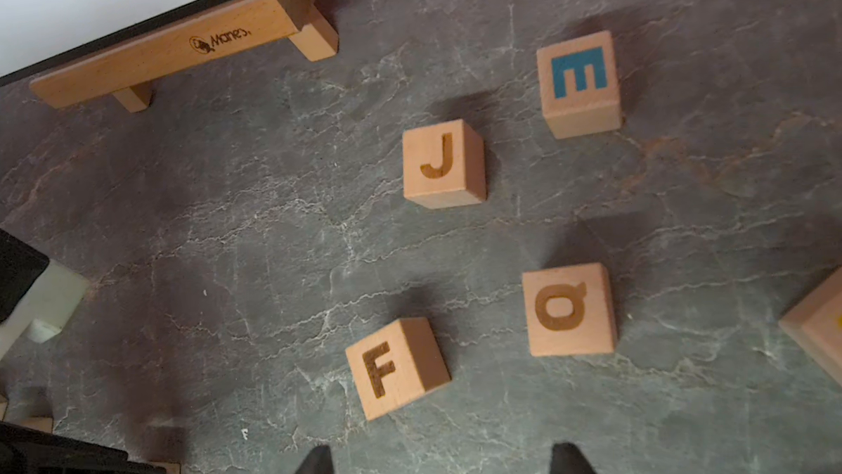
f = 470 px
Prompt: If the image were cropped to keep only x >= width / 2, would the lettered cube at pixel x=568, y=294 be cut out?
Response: no

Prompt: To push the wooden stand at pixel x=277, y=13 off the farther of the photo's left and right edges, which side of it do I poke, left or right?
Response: left

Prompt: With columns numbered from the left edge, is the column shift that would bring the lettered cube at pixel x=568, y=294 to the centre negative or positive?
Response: negative

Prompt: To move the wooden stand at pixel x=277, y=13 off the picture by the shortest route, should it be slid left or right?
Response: left

